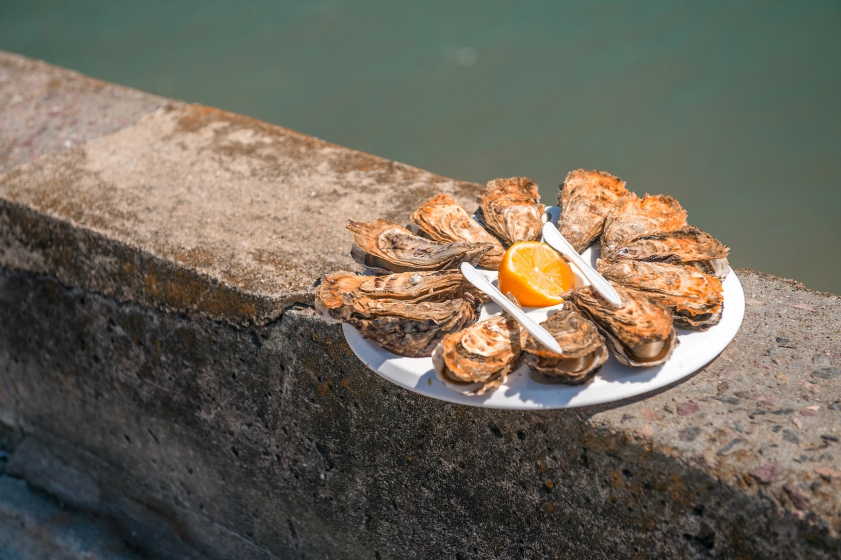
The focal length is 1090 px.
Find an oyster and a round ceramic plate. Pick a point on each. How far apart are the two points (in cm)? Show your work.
Oyster: pixel (391, 289), depth ≈ 73.4 cm
Round ceramic plate: pixel (553, 392), depth ≈ 67.4 cm
Difference across the image ≈ 12.0 cm
Depth difference = 73.4 − 67.4 = 6.0 cm
Straight-line distance = √(difference across the image² + depth difference²) = √(12.0² + 6.0²) = 13.4 cm
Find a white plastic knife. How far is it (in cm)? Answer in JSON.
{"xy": [510, 308], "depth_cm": 69.0}
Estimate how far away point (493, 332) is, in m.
0.69
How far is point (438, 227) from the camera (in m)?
0.81
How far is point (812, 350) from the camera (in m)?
0.76
